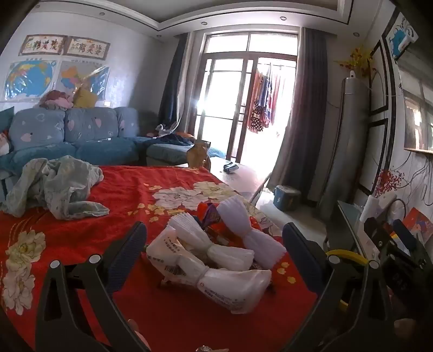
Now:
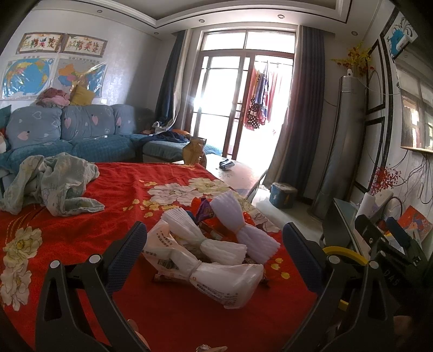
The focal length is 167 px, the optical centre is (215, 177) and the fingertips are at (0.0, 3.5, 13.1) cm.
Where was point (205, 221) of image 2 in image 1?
[211, 226]
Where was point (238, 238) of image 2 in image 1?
[245, 243]
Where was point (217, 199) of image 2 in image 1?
[223, 204]
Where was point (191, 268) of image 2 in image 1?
[199, 274]
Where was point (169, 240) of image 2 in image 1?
[177, 246]
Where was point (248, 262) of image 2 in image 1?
[255, 267]
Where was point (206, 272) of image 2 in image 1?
[214, 278]
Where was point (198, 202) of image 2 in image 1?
[204, 206]
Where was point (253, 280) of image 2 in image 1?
[261, 286]
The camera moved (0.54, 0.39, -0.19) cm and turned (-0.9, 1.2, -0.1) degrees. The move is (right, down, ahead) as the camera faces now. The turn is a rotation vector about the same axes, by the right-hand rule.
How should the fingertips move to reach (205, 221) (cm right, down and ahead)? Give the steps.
Match in image 1: (211, 226)
Lens distortion: small
Corrected for the turn = (211, 226) rotated by (0.9, -1.2, 0.1) degrees = (207, 223)
Parallax in x = 207 - 205 = 2 px, too small to triangulate
Depth: about 33.5 cm
Right of the camera: about -2.1 cm
Down from the camera: about 9.1 cm
Offset = (right, down, depth) - fingertips = (-2.1, 9.1, 33.5) - (0.0, 3.5, 13.1) = (-2.1, 5.6, 20.4) cm
Between the fingers? no
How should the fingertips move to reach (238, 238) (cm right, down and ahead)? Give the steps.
Match in image 1: (245, 243)
Lens distortion: small
Corrected for the turn = (245, 243) rotated by (0.9, -1.2, 0.1) degrees = (241, 240)
Parallax in x = 241 - 238 = 3 px, too small to triangulate
Depth: about 27.6 cm
Right of the camera: about 4.0 cm
Down from the camera: about 10.7 cm
Offset = (right, down, depth) - fingertips = (4.0, 10.7, 27.6) - (0.0, 3.5, 13.1) = (4.0, 7.2, 14.5) cm
Between the fingers? no
